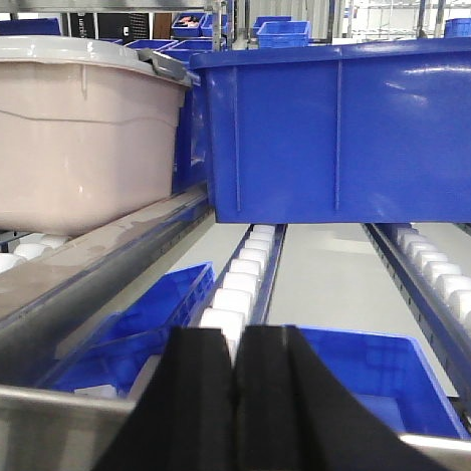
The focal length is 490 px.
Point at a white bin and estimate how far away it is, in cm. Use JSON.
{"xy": [44, 135], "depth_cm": 38.8}
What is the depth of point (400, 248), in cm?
48.8
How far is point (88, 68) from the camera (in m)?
0.374
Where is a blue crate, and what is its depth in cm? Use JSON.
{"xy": [446, 146], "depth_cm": 47.8}
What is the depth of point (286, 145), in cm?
49.8
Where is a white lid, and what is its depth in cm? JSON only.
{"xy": [44, 49], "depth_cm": 35.8}
